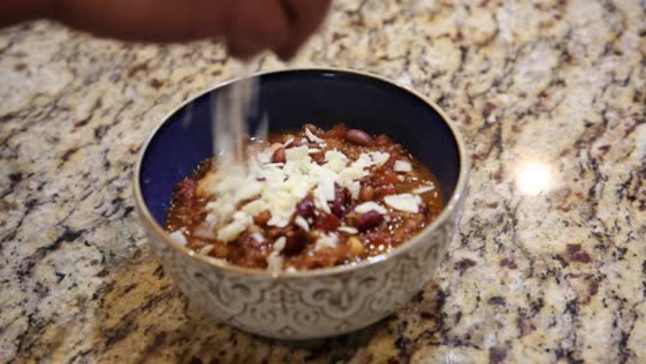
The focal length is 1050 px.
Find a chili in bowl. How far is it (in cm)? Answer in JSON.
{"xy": [307, 204], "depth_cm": 47.8}
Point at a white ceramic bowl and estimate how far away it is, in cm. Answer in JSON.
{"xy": [326, 285], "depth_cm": 43.1}
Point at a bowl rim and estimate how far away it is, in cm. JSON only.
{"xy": [327, 270], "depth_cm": 42.8}
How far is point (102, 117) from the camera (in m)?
0.655
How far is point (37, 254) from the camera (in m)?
0.548
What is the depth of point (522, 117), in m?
0.630
